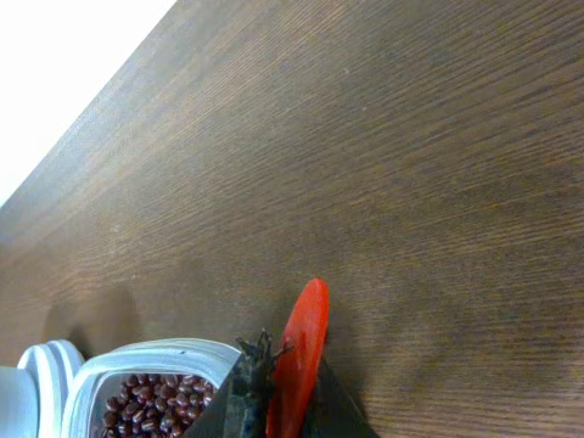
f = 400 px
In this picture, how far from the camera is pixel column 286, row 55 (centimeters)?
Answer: 24.2cm.
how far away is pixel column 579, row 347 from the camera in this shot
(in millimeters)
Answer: 121mm.
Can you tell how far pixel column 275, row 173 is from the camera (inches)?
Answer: 9.1in.
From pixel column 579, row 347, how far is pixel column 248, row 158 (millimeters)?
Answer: 191mm.
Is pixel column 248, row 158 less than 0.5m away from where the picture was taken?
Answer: Yes.
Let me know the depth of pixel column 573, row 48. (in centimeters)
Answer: 13.5cm.
